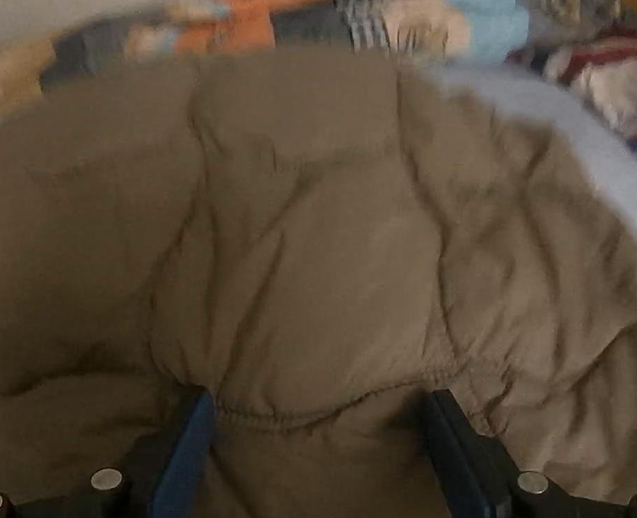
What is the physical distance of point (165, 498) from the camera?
0.222 ft

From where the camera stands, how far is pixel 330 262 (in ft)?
0.441

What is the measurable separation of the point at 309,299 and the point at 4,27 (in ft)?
4.651

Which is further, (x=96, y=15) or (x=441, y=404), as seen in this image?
(x=96, y=15)

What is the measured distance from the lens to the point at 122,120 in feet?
0.597

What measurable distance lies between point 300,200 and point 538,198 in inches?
4.64

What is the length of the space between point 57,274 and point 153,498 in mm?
95

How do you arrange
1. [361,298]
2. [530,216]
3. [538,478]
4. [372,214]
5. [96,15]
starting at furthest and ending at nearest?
[96,15]
[530,216]
[372,214]
[361,298]
[538,478]

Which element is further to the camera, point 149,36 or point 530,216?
point 149,36

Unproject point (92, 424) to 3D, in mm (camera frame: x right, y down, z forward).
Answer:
(-63, 45, 100)

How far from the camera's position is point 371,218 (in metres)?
0.147

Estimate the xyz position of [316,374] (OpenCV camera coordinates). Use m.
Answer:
(-0.001, 0.031, 0.113)

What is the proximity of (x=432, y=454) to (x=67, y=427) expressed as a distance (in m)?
0.101

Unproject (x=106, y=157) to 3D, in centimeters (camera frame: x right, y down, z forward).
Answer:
(-9.2, -4.5, 16.7)

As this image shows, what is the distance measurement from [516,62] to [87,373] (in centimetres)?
88.0

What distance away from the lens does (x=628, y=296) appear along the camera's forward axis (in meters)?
0.146

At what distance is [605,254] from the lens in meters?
0.164

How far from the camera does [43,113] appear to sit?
0.198 meters

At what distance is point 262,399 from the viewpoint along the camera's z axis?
110mm

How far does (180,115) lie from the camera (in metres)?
0.187

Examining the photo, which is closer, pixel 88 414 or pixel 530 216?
pixel 88 414

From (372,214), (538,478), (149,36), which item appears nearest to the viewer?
(538,478)

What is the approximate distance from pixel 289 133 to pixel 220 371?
10.5 centimetres
